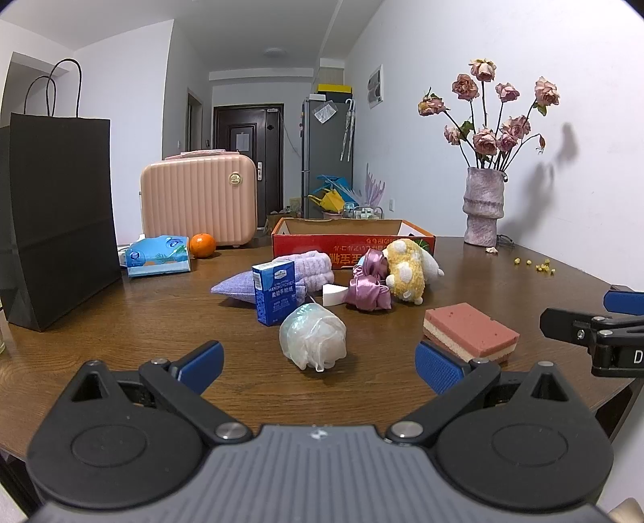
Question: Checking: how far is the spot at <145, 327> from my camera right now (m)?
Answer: 0.348 m or so.

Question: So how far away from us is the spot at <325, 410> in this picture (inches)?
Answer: The spot at <325, 410> sits about 9.2 in away.

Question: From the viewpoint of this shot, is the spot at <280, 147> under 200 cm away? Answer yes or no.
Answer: no

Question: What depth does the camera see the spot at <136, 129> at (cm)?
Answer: About 232.0 cm.

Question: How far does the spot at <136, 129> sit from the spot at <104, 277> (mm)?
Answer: About 2704 mm, straight-line.

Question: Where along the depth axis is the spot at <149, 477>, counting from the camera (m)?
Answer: The camera is 0.039 m from the spot at <149, 477>.

